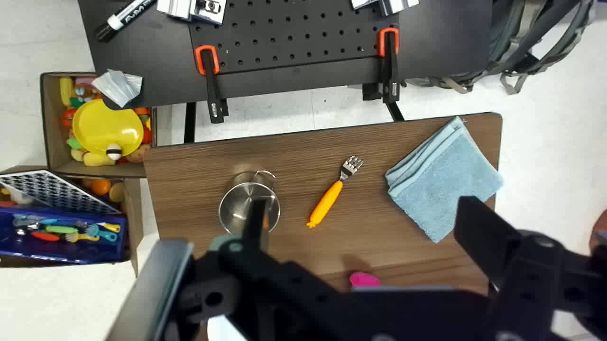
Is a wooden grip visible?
no
Locate a black perforated bench and estimate the distance from the camera (cm).
column 294, row 38, 51cm
Tell me how far into the scene the orange handle near column 326, row 204 sits, measured from the camera. (in cm) Round it. Tell me briefly.
It's about 62cm away.
Where in the image can you see the folded light-blue towel?
column 438, row 182
Could you check if the spot at column 100, row 245 is closer to the camera than 50cm?
no
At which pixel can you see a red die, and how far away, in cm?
I can't answer that: there isn't a red die in the photo.
Give a pixel on the blue utensil tray, and its distance along the optical axis in cm.
column 61, row 237, 114cm
Let me know the depth of the spot at column 190, row 54. (in cm) Round it. Tell me briefly.
Its depth is about 51cm.
